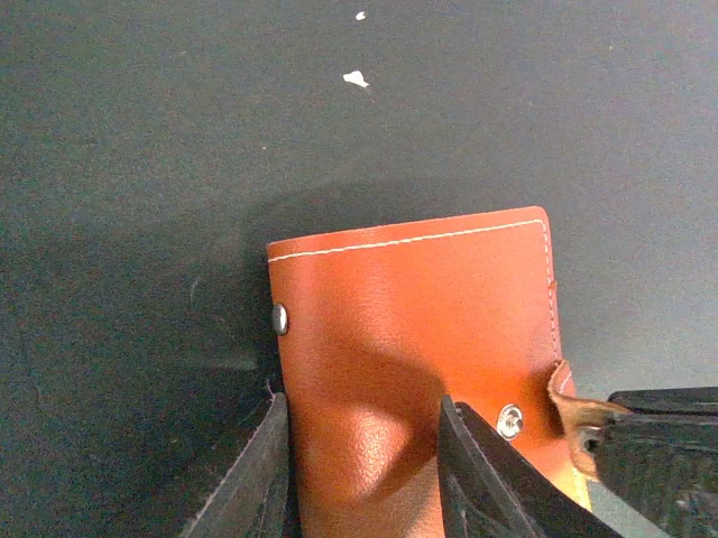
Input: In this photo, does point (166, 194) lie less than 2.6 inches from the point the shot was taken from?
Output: no
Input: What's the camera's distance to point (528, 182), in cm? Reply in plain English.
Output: Seen from the camera, point (528, 182) lies at a depth of 14.0 centimetres.
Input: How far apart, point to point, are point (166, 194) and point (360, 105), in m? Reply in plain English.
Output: The Euclidean distance from point (166, 194) to point (360, 105) measures 0.053 metres.
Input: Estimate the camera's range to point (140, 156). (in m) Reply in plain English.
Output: In this image, the depth of point (140, 156) is roughly 0.087 metres.
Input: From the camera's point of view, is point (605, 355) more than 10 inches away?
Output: no
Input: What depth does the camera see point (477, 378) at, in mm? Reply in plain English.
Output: Point (477, 378) is at a depth of 102 millimetres.
